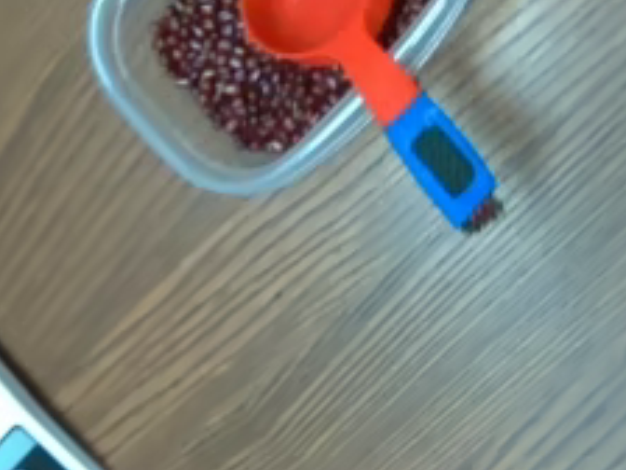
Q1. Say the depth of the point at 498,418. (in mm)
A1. Approximately 428 mm.

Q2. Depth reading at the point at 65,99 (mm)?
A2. The camera is 466 mm from the point at 65,99.

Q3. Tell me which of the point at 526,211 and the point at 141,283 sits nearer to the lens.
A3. The point at 526,211 is closer to the camera.

